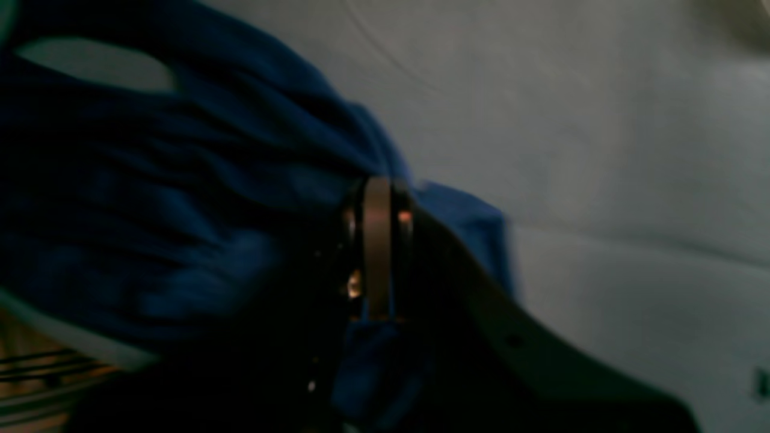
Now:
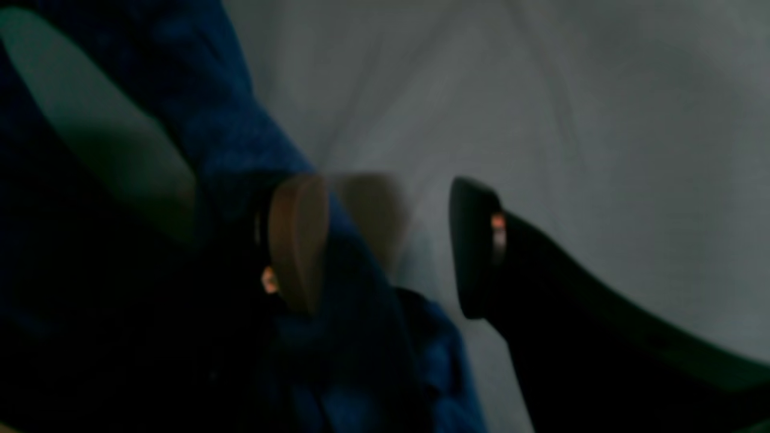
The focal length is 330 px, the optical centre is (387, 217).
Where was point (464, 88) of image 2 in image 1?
out of view
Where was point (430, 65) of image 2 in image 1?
out of view
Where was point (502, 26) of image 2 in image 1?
out of view
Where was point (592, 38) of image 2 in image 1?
out of view
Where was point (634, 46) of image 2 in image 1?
out of view
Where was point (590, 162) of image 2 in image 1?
out of view
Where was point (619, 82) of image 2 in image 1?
out of view
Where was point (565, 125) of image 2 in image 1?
out of view
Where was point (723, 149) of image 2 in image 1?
out of view
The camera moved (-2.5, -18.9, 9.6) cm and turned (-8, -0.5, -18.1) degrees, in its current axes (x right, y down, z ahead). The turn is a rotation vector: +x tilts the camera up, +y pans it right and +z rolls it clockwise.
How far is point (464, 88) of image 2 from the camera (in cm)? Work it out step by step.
Same point in image 1: out of view, so can't triangulate
Estimated depth ≈ 14.6 cm
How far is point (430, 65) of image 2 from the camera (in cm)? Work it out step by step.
Same point in image 1: out of view, so can't triangulate
Estimated depth ≈ 15.0 cm
